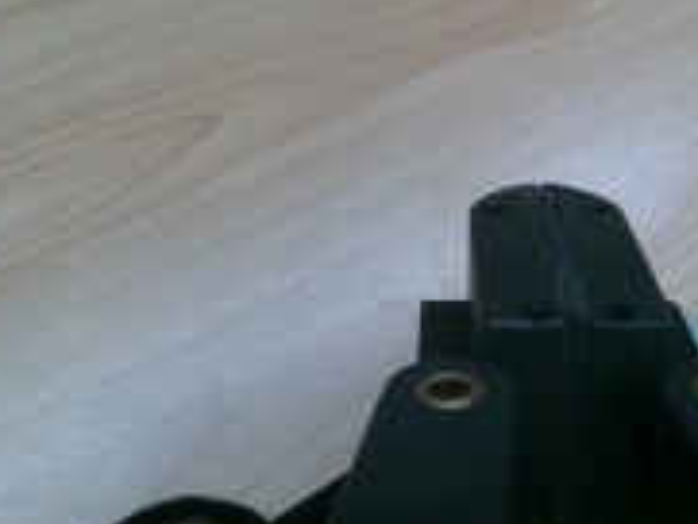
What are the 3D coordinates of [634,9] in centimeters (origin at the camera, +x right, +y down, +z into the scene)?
(7.4, -6.6, 20.8)

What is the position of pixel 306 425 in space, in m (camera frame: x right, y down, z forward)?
(-0.008, 0.032, 0.167)

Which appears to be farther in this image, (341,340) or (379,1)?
(379,1)

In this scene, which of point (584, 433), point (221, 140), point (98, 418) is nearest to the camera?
point (584, 433)

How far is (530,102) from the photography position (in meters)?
0.196

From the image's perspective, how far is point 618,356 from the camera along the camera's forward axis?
8.2cm

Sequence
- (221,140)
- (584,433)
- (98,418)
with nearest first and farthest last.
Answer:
(584,433) < (98,418) < (221,140)

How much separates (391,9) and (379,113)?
0.032 metres

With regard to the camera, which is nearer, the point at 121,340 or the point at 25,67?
the point at 121,340

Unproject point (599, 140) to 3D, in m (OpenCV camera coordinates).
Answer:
(0.059, -0.029, 0.191)

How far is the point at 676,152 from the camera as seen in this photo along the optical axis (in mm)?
189

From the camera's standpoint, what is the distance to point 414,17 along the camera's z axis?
20.8cm

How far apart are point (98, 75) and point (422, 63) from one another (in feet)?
0.250

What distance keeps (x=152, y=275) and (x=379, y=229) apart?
0.048m

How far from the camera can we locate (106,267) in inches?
7.17

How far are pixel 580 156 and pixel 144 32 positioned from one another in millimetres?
109

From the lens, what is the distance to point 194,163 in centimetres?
19.2

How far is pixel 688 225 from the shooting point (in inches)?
7.15

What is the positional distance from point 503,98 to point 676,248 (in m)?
0.054

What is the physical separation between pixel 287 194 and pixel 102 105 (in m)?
0.049

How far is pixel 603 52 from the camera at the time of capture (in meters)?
0.202

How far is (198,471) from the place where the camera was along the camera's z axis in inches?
6.48

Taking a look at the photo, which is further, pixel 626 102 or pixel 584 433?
pixel 626 102
